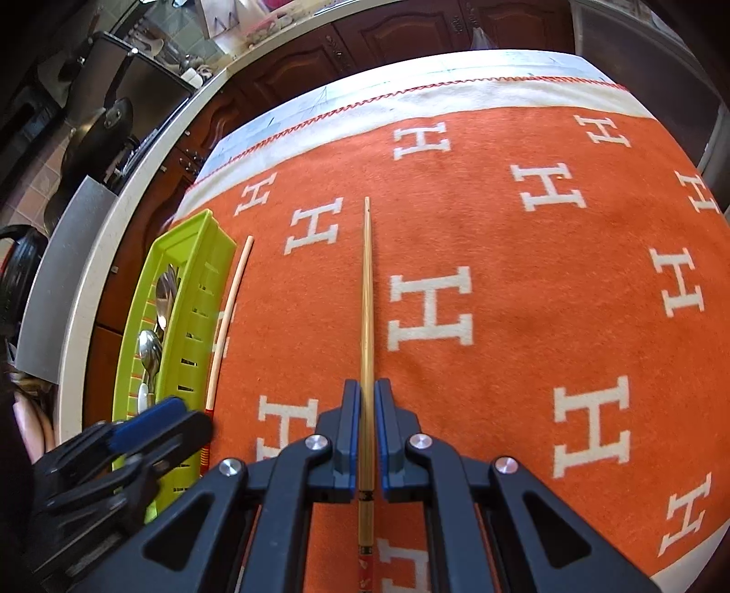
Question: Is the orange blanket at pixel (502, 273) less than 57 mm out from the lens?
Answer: no

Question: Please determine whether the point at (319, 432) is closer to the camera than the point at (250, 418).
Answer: yes

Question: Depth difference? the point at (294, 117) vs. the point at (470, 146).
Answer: 133 mm.

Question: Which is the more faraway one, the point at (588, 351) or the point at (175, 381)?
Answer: That would be the point at (175, 381).

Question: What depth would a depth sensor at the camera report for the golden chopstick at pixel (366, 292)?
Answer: Somewhere near 153 mm.

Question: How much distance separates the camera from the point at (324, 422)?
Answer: It's about 92 mm away.

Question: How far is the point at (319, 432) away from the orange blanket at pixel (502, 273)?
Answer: That's roughly 120 mm.

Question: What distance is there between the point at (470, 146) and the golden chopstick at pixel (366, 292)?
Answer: It's about 143 mm.

